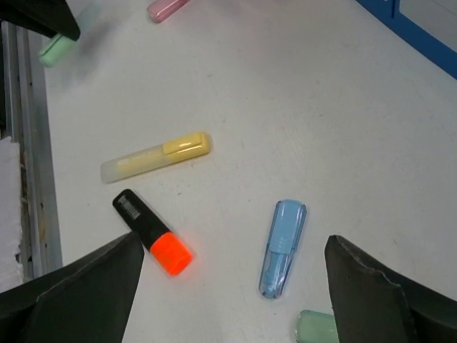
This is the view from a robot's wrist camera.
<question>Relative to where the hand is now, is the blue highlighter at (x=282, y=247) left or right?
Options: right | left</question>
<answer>right</answer>
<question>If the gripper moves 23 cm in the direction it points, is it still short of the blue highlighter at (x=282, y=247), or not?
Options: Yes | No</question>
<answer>No</answer>
